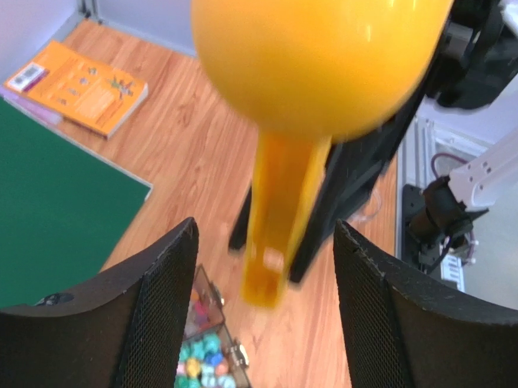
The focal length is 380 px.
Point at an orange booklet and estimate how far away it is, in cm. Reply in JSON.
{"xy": [76, 85], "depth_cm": 66.5}
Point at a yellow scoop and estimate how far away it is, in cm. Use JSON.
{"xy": [317, 33], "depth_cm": 8.9}
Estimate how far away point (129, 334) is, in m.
0.077
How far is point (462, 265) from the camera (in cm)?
68.5
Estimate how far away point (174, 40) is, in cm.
86.0
